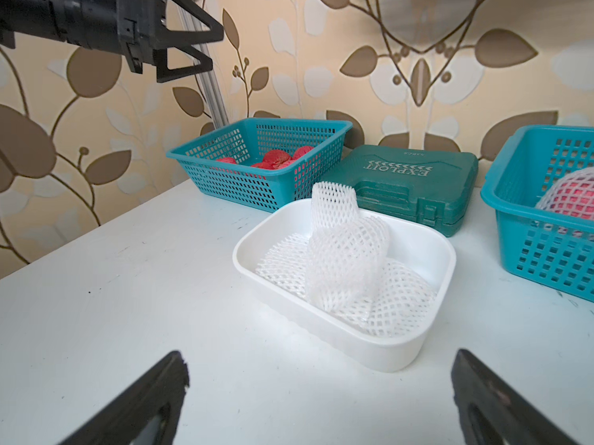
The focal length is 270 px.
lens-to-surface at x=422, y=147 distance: 53.5 centimetres.
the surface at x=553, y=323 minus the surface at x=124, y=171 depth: -44.6 centimetres.
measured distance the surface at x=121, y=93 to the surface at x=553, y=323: 87.6 centimetres.
